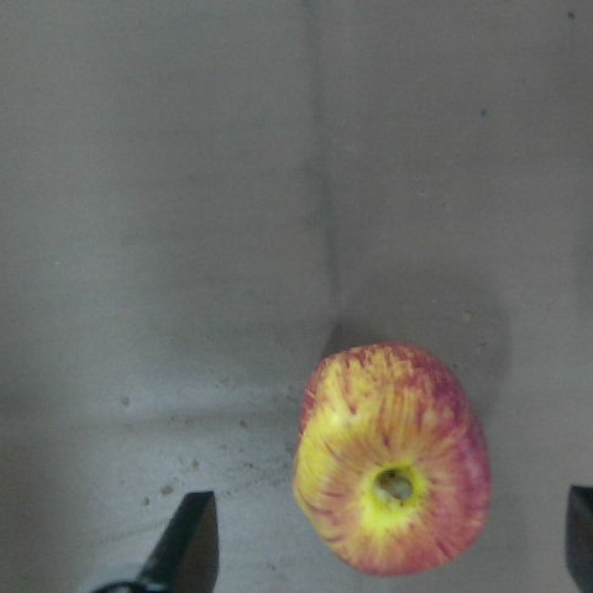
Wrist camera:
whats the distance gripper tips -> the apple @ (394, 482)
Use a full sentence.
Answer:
The straight-line distance between the gripper tips and the apple @ (394, 482) is 10 millimeters.
